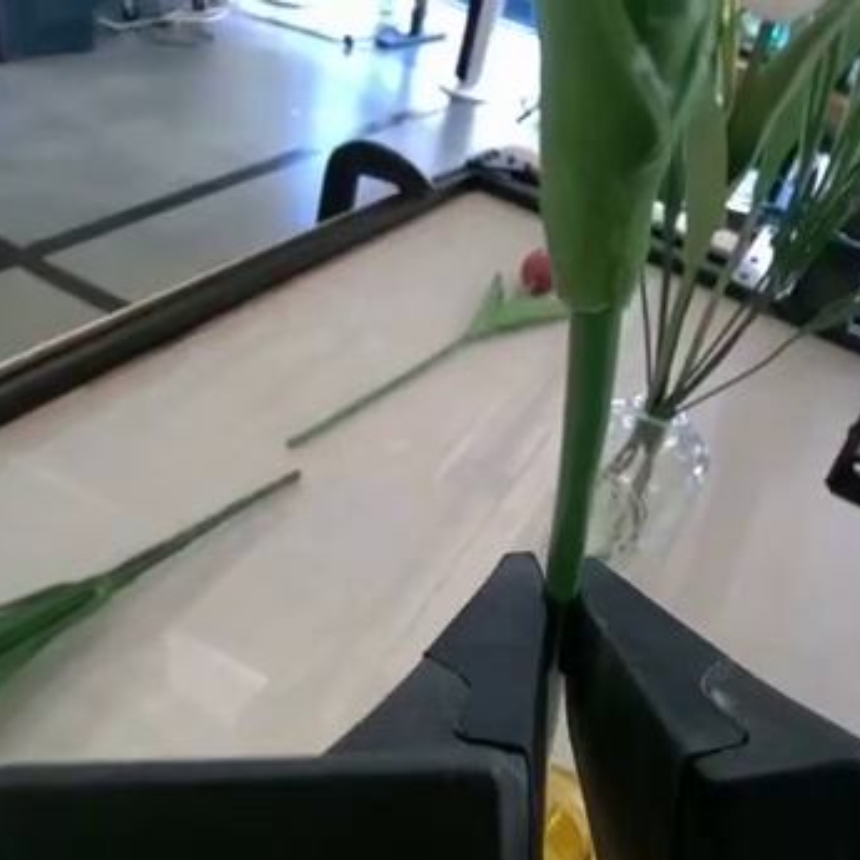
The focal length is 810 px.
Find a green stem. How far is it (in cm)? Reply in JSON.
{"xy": [597, 325], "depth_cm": 8.5}
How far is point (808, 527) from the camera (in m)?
0.528
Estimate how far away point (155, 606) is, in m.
0.361
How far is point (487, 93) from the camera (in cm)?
357.7
